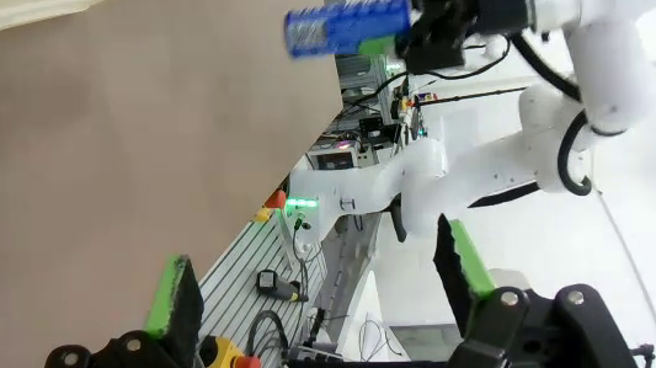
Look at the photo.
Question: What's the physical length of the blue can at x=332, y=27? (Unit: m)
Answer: Maybe 0.133 metres.

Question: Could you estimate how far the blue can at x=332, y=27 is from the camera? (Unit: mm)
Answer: The blue can at x=332, y=27 sits about 453 millimetres away.

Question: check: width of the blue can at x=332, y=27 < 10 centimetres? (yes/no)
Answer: yes

